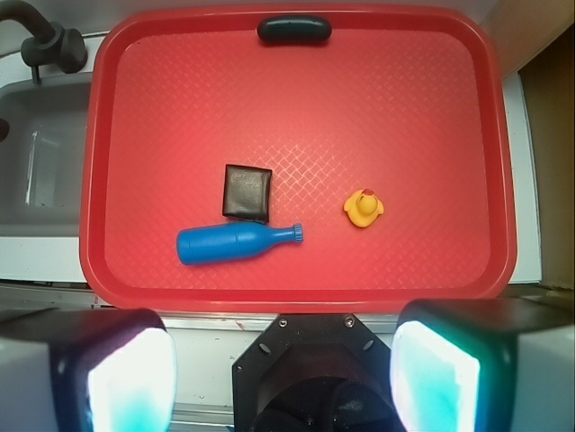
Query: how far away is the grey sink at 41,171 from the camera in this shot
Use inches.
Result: 12.9 inches
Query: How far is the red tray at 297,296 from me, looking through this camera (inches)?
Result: 10.7 inches
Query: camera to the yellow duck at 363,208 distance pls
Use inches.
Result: 10.5 inches
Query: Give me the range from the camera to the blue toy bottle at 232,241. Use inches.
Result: 10.3 inches
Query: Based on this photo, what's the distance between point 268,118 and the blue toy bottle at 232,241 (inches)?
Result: 5.2 inches
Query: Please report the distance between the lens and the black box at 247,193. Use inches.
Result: 10.7 inches
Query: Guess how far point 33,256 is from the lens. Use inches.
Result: 12.3 inches
